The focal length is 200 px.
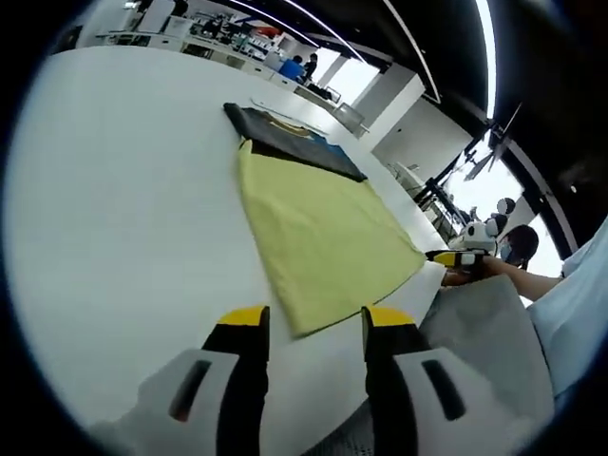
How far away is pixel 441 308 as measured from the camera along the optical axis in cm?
29.8

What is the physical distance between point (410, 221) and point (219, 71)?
853mm

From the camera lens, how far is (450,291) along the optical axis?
0.33 m

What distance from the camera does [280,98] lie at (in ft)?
2.20

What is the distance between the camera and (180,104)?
0.24 m

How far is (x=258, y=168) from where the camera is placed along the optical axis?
241 millimetres

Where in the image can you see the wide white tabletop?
(114, 190)

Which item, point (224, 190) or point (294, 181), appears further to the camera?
point (294, 181)

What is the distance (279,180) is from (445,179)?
110.9 cm

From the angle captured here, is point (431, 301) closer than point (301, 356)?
No

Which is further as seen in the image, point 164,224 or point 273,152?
point 273,152

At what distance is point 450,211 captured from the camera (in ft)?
2.95

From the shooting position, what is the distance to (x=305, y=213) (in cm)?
23.9

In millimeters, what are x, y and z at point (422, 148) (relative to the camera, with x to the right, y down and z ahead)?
(2644, -1809, 4135)

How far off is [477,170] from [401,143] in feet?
11.86

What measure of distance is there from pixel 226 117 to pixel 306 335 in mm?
347

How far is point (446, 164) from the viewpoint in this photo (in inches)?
150.99

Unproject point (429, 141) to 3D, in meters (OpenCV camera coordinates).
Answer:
(2.825, -1.991, 3.993)
